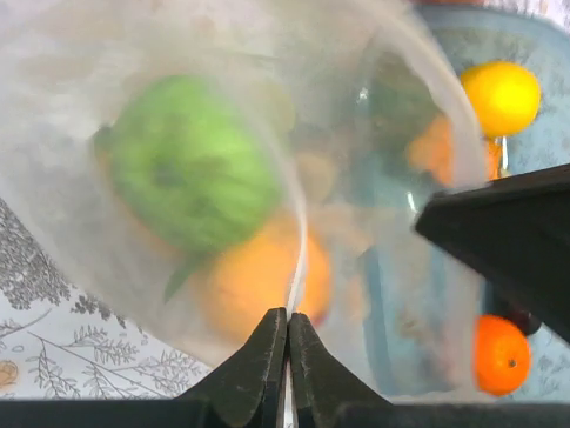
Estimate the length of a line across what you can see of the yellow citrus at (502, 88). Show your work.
Actual size ≈ 6.7 cm
Endpoints: (491, 62), (521, 130)
Size in the image = √((521 − 491)² + (130 − 62)²) = 74 px
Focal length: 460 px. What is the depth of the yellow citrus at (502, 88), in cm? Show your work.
Depth = focal length × actual size / size in the image = 460 × 6.7 / 74 = 41.6 cm
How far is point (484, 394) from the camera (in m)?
0.40
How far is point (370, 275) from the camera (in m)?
0.39
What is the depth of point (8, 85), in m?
0.32
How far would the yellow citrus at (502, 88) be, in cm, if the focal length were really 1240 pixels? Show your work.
Depth = focal length × actual size / size in the image = 1240 × 6.7 / 74 = 112.3 cm
